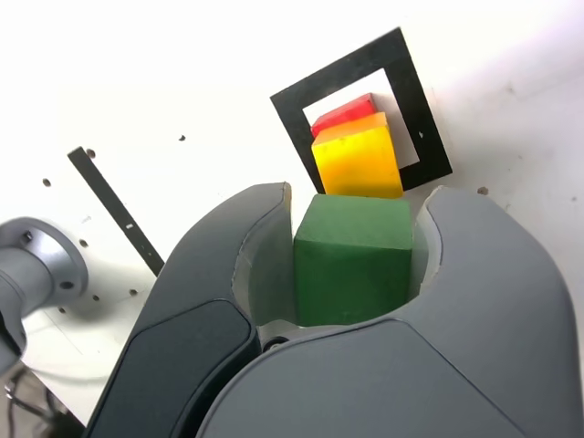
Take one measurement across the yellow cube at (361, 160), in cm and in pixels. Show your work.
Actual size ≈ 4.0 cm
Endpoints: (319, 171), (394, 153)
Size in pixels = √((394 − 319)² + (171 − 153)²) = 77 px
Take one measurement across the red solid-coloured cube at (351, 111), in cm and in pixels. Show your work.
Actual size ≈ 4.0 cm
Endpoints: (311, 128), (373, 102)
Size in pixels = √((373 − 311)² + (128 − 102)²) = 67 px
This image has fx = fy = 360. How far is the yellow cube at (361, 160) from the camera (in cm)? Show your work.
Depth = focal length × actual size / size in pixels = 360 × 4.0 / 77 = 18.7 cm
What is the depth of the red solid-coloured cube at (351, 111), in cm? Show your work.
Depth = focal length × actual size / size in pixels = 360 × 4.0 / 67 = 21.5 cm
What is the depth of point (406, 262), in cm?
11.4
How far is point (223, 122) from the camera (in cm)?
27.4
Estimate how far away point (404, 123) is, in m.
0.25
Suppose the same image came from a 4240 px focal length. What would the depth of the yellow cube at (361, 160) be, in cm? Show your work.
Depth = focal length × actual size / size in pixels = 4240 × 4.0 / 77 = 220.3 cm
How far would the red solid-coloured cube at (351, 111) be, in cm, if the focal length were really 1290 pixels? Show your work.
Depth = focal length × actual size / size in pixels = 1290 × 4.0 / 67 = 77.0 cm
